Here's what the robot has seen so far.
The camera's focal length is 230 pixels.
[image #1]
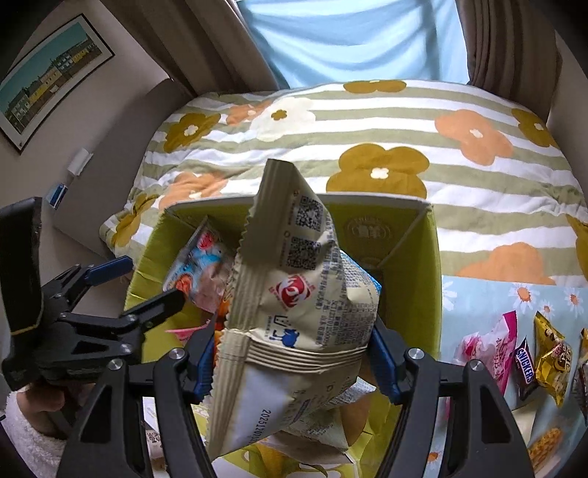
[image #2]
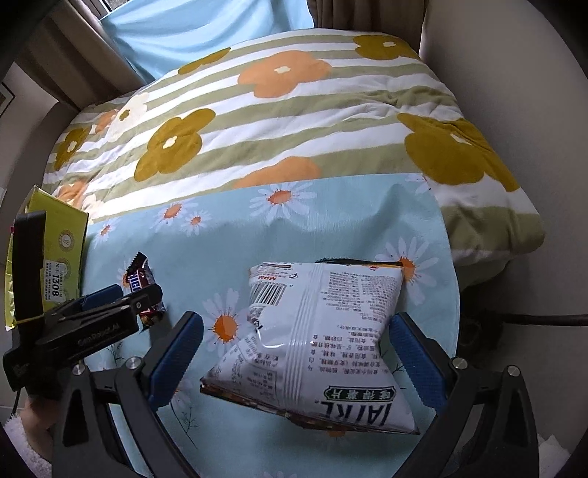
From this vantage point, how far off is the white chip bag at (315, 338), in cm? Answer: The depth is 8.8 centimetres.
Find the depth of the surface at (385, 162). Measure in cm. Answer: About 33.3 centimetres from the camera.
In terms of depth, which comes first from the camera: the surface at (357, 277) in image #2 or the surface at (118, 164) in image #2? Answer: It looks like the surface at (357, 277) in image #2 is nearer.
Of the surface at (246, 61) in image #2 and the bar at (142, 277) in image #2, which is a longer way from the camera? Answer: The surface at (246, 61) in image #2 is deeper.
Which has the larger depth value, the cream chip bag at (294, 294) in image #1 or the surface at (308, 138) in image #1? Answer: The surface at (308, 138) in image #1, it's more distant.
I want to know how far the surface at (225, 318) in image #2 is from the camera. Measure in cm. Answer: It's about 17.9 centimetres away.
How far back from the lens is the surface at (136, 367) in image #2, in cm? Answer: Looks like 6.0 centimetres.
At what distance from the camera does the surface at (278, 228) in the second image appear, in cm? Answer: Its depth is about 19.3 centimetres.
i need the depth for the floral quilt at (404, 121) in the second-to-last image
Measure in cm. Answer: I'd say 59.1 centimetres.
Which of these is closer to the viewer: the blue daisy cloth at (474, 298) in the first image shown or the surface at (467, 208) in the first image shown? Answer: The blue daisy cloth at (474, 298) in the first image shown, by the look of it.
